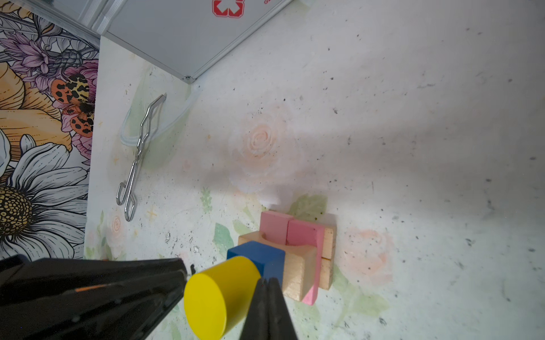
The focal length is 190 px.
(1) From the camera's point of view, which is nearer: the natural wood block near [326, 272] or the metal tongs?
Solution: the natural wood block
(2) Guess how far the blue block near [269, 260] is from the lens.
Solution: 0.117 m
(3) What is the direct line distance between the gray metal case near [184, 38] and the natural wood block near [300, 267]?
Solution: 0.262 m
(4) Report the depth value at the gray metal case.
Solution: 0.225 m
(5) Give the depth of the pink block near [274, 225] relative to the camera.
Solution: 0.175 m
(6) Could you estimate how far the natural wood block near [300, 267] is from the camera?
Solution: 0.130 m
